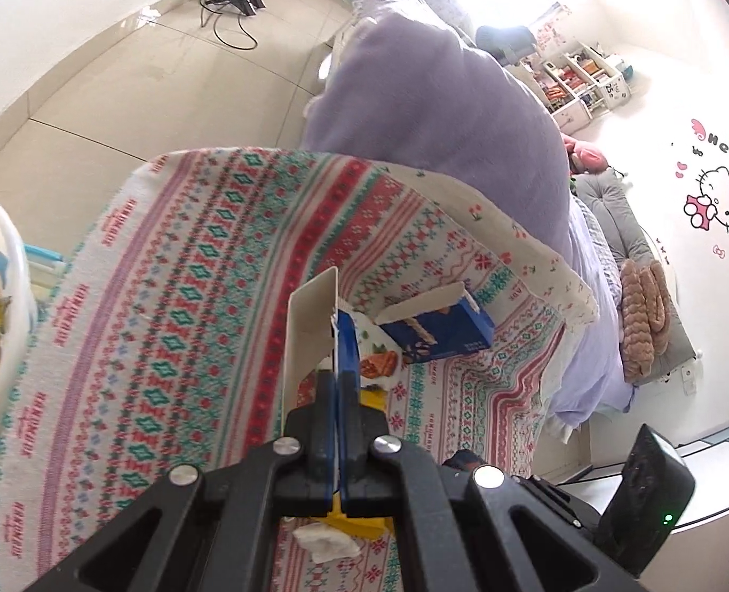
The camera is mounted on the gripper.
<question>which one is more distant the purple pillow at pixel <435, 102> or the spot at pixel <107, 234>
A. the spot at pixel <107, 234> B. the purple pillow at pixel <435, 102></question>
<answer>B.</answer>
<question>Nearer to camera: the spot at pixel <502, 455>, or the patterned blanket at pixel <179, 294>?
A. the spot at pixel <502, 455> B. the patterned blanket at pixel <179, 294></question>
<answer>B.</answer>
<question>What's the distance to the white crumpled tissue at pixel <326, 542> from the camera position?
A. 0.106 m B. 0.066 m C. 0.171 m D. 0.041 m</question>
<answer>C.</answer>
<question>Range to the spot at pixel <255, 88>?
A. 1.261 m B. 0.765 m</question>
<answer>B.</answer>
